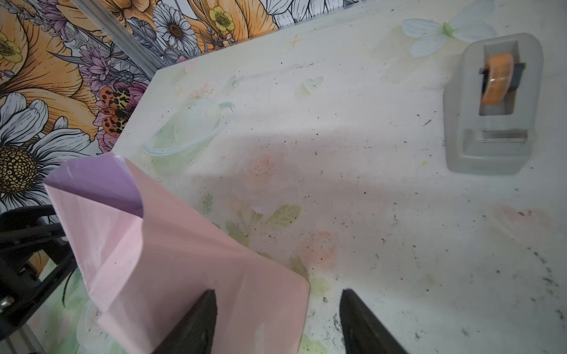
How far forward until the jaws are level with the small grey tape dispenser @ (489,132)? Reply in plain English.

Approximately 4.7 inches.

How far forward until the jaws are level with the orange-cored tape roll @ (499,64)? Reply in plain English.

Approximately 5.3 inches.

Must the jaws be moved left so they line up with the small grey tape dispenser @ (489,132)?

nope

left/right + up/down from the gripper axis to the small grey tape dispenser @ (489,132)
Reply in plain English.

Move 7.7 inches right and 1.9 inches up.

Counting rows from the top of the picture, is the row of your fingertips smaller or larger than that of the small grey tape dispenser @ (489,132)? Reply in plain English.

The row number is larger for the fingertips.

